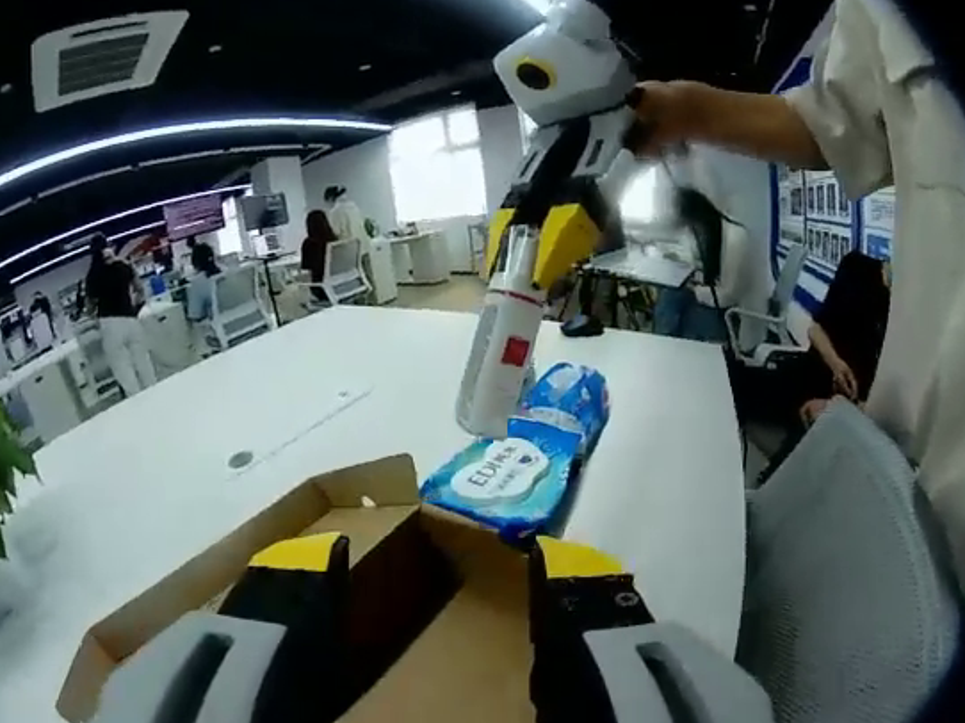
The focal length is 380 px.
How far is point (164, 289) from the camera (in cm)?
392.1
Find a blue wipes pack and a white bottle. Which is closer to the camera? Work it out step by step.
Blue wipes pack: at (506, 481), depth: about 33.4 cm
White bottle: at (499, 369), depth: about 19.9 cm
Compare the depths: 19.9 < 33.4
Answer: white bottle
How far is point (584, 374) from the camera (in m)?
0.46
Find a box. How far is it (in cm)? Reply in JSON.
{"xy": [440, 654], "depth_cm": 21.3}
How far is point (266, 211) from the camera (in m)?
3.14
